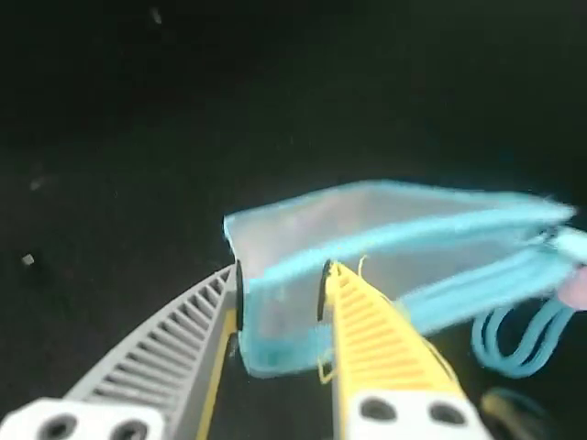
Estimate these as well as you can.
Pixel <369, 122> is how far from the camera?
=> about 371 millimeters
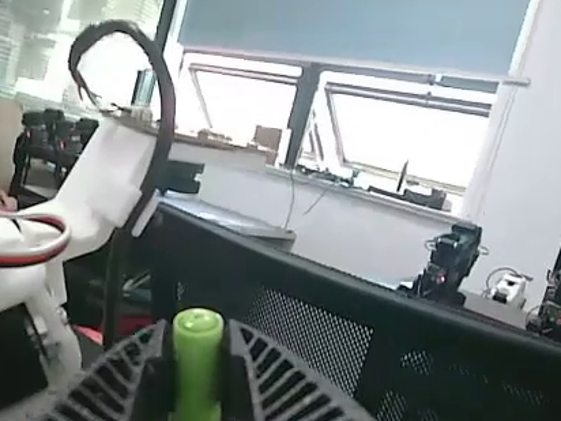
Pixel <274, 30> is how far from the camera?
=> about 2754 millimeters
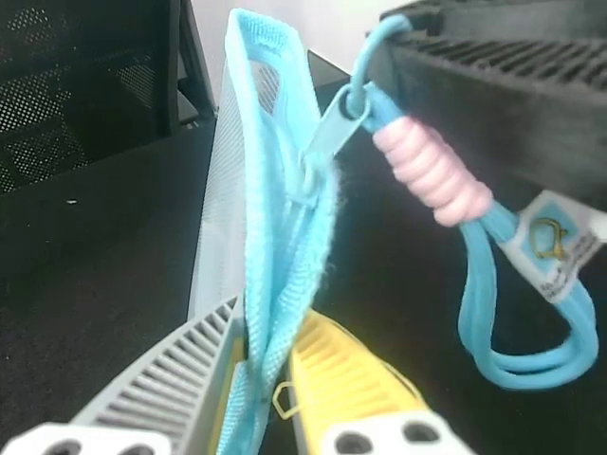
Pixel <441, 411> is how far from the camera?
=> about 260 millimeters
